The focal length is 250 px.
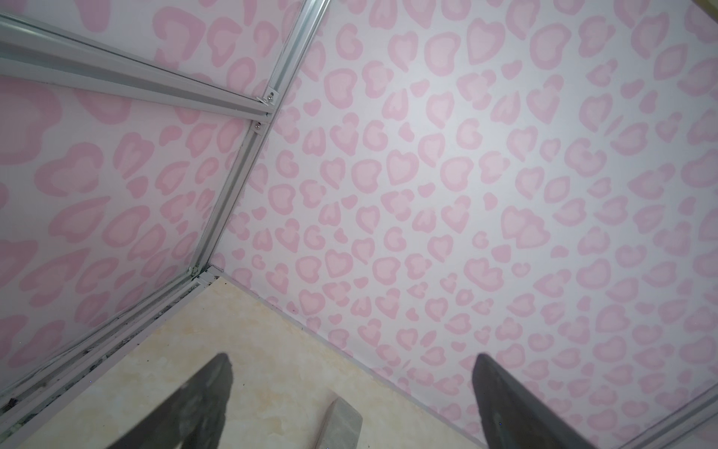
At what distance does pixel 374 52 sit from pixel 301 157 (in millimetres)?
250

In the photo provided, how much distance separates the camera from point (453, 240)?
1.932 feet

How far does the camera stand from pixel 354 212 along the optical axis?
59.4 centimetres

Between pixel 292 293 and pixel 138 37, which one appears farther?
pixel 292 293

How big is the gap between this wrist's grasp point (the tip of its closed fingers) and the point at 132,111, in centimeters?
36.3

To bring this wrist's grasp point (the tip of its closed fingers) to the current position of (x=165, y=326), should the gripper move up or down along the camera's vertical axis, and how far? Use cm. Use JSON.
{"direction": "down", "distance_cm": 12.6}

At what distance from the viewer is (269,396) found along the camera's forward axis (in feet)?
1.555

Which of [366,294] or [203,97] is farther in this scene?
[366,294]

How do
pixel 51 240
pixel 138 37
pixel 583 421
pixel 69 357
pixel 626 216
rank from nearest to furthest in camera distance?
pixel 138 37 < pixel 51 240 < pixel 69 357 < pixel 626 216 < pixel 583 421

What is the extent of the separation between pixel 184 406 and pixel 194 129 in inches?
16.83

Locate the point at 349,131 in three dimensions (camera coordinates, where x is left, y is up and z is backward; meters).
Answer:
(0.000, 0.189, -0.548)

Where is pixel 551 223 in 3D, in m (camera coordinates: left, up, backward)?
(-0.450, 0.000, -0.558)

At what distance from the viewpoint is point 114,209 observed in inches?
13.56

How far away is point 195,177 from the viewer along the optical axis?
46.6 centimetres

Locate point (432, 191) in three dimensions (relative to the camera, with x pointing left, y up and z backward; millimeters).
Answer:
(-185, 68, -566)

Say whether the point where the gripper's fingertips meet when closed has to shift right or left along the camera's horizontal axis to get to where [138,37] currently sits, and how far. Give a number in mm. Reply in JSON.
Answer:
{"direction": "left", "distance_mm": 211}

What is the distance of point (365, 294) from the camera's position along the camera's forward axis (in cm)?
64.6

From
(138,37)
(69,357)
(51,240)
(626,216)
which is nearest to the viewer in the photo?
(138,37)

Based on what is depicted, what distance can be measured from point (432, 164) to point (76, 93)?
53.9 cm

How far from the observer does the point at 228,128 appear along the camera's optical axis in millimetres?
473

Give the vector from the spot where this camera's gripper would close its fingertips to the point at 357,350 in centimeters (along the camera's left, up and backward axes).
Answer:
(-2.2, -27.3, -59.6)

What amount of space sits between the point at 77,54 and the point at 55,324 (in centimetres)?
37.4

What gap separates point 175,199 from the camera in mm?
450

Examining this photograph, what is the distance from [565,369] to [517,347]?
135mm

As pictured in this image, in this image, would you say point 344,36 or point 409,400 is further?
point 409,400

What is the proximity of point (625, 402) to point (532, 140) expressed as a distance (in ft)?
2.222

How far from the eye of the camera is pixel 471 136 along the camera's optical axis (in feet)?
1.738
